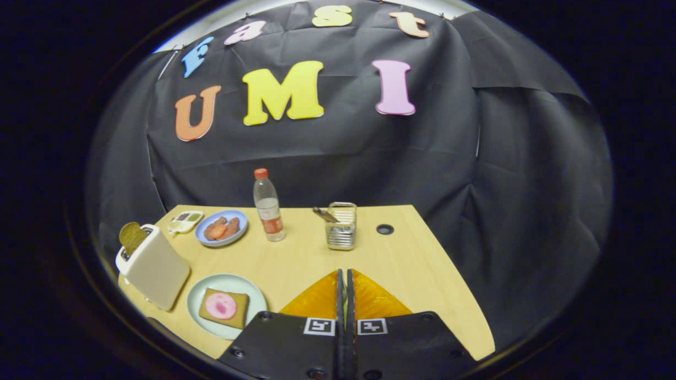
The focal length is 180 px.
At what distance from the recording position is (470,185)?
2.228ft

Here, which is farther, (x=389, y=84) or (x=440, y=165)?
(x=440, y=165)

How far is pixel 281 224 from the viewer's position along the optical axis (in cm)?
50.0

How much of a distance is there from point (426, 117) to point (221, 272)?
3.183 feet

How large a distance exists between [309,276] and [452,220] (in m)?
0.793

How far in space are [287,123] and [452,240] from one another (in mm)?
1074

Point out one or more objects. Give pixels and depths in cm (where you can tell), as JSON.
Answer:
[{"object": "table", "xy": [410, 268], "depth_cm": 36.4}, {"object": "white toaster", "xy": [155, 267]}, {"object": "pale plate", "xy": [197, 295]}, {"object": "slice", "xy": [132, 236]}]

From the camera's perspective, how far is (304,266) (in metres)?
0.393

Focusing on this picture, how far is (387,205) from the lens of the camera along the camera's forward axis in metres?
0.831

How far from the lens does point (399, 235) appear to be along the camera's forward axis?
506mm

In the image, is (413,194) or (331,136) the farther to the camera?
(413,194)

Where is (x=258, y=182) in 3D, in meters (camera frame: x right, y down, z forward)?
(-0.204, -0.022, 0.424)

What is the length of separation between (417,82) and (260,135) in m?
0.730

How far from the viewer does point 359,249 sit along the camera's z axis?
1.485 ft

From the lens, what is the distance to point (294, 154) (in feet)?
2.385

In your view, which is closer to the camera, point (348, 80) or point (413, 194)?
point (348, 80)

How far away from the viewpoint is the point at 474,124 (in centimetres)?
57.5

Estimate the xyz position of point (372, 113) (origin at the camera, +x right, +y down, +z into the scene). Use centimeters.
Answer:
(13.4, -35.7, 65.4)
